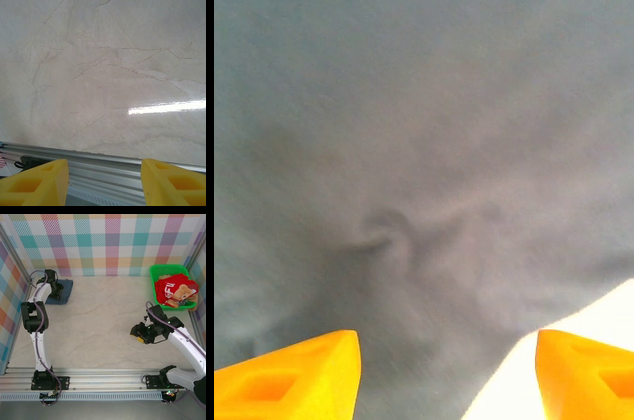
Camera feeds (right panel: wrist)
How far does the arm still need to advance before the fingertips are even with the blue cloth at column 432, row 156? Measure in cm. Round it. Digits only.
5
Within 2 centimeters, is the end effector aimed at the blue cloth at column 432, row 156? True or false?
false
